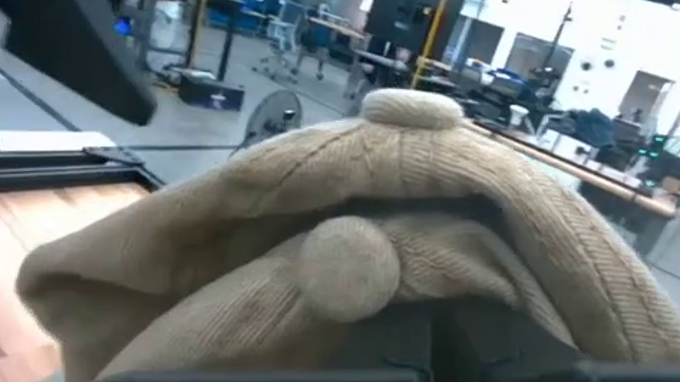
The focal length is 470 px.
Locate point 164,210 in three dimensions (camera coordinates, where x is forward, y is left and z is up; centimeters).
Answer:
(10.1, 3.6, -0.4)

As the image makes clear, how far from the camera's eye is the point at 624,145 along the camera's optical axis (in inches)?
93.84

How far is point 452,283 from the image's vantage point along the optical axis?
3.15 inches

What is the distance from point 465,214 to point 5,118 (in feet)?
10.971

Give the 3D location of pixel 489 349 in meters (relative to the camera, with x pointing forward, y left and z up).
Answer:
(0.062, -0.021, -0.022)

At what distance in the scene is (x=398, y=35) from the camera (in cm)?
271.2

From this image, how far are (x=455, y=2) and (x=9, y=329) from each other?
2522 millimetres

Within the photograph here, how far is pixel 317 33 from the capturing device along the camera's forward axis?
4.773 metres

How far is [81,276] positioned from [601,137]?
8.654ft

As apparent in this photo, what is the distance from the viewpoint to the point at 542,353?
60 mm

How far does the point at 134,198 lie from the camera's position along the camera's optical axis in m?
0.637

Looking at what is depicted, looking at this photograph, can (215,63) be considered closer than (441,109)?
No

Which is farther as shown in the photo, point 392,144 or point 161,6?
point 161,6

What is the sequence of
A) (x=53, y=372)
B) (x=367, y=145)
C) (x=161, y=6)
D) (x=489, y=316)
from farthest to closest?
(x=161, y=6), (x=53, y=372), (x=367, y=145), (x=489, y=316)

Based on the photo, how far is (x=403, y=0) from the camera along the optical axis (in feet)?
8.717

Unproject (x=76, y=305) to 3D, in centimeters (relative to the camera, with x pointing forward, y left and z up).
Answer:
(11.1, 6.0, -2.6)

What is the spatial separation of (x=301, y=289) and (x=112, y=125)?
3.524 m

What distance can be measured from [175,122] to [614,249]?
380.0 cm

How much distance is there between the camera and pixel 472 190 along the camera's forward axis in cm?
8.6

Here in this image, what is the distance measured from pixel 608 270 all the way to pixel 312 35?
4990mm

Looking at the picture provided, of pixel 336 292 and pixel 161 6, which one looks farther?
pixel 161 6

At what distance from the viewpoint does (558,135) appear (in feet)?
8.249

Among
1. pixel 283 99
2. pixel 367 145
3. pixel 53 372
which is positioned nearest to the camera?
pixel 367 145
